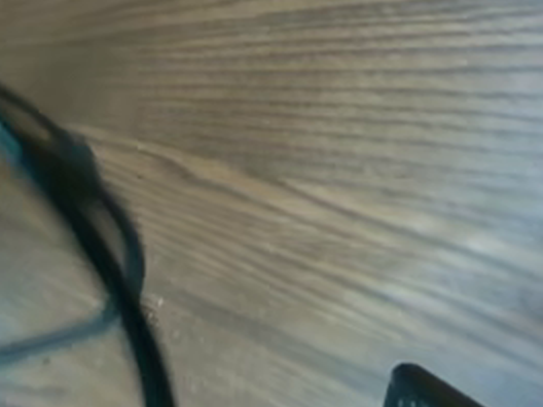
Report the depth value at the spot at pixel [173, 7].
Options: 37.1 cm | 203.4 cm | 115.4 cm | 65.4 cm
37.1 cm

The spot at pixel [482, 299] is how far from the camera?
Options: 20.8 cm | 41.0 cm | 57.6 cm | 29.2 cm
29.2 cm

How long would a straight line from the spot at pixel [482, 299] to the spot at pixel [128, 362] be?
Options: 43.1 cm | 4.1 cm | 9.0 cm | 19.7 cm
19.7 cm

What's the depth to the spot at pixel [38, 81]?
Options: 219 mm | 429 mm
429 mm

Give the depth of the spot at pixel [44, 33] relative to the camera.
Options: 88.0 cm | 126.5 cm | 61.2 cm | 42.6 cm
42.6 cm

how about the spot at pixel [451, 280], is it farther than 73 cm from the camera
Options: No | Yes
No

